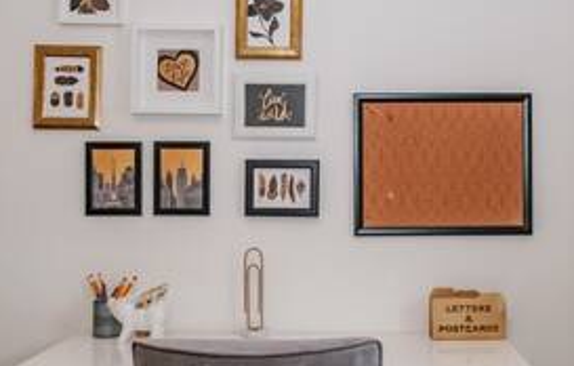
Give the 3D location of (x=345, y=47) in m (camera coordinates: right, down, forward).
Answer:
(0.19, -0.43, 2.26)

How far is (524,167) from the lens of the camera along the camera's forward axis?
2170 mm

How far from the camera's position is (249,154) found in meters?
2.32

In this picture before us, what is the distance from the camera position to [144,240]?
2.37 meters

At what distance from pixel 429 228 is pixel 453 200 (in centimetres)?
11

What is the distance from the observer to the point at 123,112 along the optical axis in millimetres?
2362

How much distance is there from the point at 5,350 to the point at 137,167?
698mm

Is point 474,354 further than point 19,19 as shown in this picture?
No

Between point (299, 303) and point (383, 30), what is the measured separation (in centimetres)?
90

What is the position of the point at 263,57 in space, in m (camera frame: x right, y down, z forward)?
(-0.07, -0.39, 2.28)

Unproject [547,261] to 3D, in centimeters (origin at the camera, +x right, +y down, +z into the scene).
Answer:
(82, 25, 220)

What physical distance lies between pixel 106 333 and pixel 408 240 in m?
0.95

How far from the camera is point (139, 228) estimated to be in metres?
2.37

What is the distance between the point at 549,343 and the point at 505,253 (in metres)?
0.32

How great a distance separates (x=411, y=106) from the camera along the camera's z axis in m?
2.22

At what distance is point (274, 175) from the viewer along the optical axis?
7.54ft

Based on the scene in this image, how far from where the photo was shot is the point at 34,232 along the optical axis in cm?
241

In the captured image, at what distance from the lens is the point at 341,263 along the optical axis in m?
2.29

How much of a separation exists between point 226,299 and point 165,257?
0.76ft
